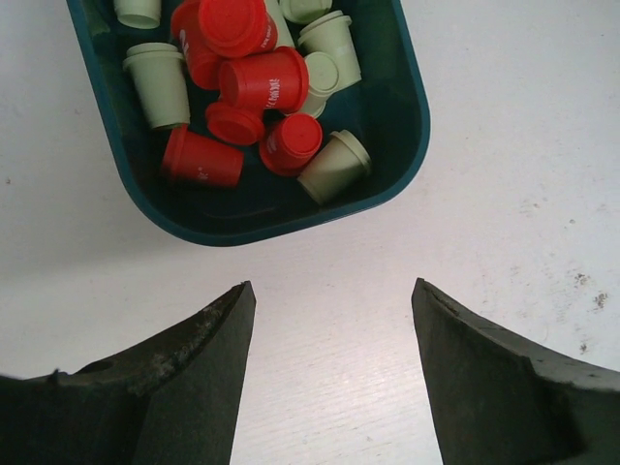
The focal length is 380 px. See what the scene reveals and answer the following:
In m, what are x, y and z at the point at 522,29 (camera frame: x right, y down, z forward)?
(0.172, -0.166, 0.305)

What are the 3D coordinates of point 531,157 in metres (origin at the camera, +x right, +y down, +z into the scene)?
(0.178, -0.062, 0.304)

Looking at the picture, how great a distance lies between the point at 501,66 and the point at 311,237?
208 mm

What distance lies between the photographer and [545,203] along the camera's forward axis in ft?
1.00

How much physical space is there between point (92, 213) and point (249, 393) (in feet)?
0.50

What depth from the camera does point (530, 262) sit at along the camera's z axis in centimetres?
30.0

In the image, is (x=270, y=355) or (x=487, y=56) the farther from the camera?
(x=487, y=56)

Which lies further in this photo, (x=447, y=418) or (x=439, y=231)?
(x=439, y=231)

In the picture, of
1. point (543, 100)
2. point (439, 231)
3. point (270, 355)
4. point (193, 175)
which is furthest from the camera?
point (543, 100)

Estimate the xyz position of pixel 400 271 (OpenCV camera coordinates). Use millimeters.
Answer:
(65, 27, 276)

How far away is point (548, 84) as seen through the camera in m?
0.31

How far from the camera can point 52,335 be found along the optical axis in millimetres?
227

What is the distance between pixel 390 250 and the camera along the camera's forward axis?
0.903 ft

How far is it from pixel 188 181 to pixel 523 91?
271 mm

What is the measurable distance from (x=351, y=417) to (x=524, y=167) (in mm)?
235

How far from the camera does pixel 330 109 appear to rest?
262 millimetres

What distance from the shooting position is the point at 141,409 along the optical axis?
0.198 ft

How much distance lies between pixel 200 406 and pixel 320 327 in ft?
0.59

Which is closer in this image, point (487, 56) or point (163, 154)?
point (163, 154)

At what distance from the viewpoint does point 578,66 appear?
31.6 centimetres

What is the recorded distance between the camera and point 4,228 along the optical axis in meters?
0.22

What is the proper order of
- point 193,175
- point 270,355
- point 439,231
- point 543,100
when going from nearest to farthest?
point 193,175, point 270,355, point 439,231, point 543,100

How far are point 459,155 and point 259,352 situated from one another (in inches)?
8.15
